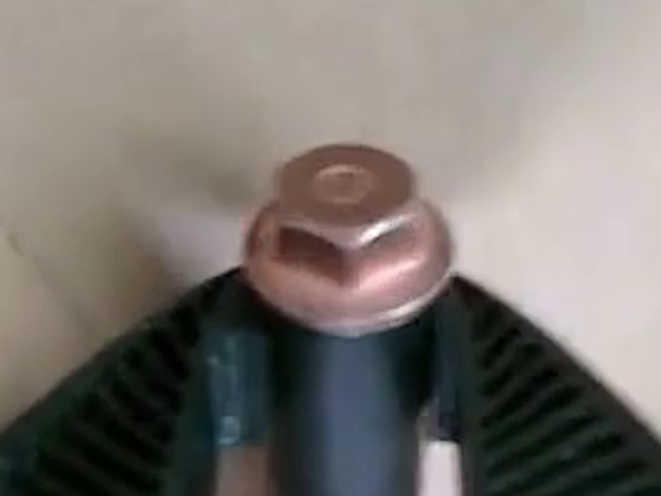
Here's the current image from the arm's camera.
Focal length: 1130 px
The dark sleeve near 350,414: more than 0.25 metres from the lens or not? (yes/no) No.
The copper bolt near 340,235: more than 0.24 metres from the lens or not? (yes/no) No.
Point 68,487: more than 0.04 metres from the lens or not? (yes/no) Yes.
